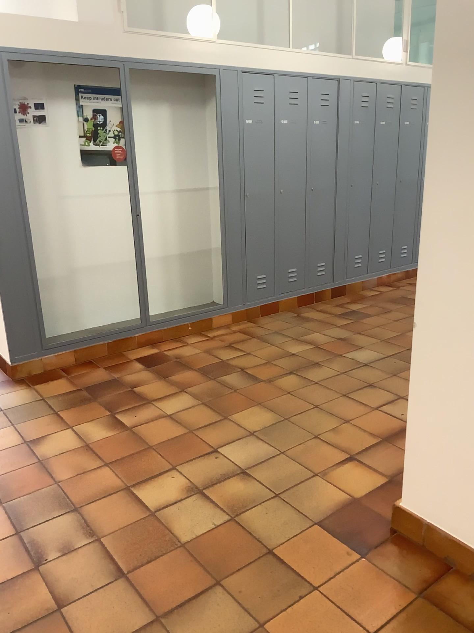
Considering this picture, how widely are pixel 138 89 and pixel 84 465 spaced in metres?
2.99

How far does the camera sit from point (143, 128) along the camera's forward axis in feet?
14.2

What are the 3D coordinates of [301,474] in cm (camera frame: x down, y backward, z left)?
(80, -254, -32)

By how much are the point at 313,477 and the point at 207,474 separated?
0.51 m

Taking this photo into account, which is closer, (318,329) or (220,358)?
(220,358)

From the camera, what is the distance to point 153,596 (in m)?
1.85

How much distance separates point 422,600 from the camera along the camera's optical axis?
1804 millimetres

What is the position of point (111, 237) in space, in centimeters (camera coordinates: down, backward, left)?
(-61, -441, 105)

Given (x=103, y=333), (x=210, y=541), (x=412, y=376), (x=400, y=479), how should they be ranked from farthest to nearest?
1. (x=103, y=333)
2. (x=400, y=479)
3. (x=210, y=541)
4. (x=412, y=376)

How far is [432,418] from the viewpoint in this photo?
193cm

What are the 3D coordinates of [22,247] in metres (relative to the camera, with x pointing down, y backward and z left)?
(-0.43, -3.63, 1.48)

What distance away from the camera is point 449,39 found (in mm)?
1642

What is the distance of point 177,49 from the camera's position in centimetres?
398

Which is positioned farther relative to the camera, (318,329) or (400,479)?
(318,329)

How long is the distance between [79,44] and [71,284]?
178cm

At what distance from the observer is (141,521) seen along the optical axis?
2.24 m

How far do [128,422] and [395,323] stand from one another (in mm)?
2578

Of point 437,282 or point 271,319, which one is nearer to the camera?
point 437,282

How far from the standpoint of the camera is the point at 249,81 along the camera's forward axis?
4.47 m

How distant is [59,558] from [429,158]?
2.00m

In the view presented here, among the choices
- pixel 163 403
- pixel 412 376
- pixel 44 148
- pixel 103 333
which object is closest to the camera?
pixel 412 376

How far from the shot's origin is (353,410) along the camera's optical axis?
3.14 m

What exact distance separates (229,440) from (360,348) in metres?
1.64
